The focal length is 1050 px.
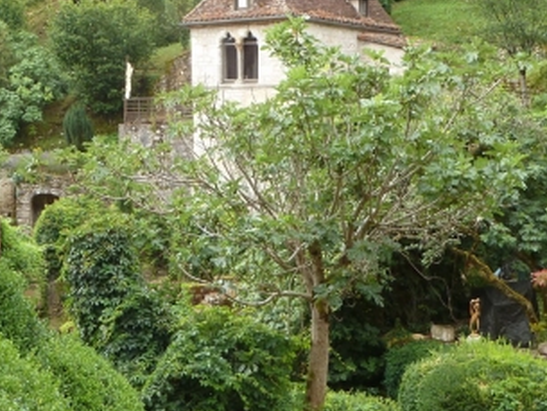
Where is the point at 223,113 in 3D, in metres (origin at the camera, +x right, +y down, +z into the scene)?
(-0.56, -1.01, 11.60)

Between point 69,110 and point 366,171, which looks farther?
point 69,110

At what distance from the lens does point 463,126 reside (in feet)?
36.3

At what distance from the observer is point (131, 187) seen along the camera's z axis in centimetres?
1217

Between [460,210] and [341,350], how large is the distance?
309 inches

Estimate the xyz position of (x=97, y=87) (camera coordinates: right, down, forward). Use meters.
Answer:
(-6.32, -4.25, 37.45)

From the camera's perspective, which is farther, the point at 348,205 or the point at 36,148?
the point at 36,148

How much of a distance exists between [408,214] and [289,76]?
1.98 metres

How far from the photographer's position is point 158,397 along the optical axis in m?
10.6

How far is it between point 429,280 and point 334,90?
995cm

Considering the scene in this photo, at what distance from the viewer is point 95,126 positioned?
37646mm

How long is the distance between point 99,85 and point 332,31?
38.5 ft

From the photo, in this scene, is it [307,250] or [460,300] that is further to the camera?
[460,300]

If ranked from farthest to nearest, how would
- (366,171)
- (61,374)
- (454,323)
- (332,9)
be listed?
1. (332,9)
2. (454,323)
3. (366,171)
4. (61,374)

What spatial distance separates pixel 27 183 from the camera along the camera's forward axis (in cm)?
3090

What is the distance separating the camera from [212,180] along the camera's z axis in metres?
11.4

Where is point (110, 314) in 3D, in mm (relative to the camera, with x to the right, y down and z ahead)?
(-1762, 1169, 11469)

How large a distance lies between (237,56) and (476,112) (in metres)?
18.2

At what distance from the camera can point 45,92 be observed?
3762 cm

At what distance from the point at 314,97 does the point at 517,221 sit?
9845mm

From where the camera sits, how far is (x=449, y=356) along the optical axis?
509 inches

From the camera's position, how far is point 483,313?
2048 centimetres

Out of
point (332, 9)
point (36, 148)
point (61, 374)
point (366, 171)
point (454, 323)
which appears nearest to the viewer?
point (61, 374)
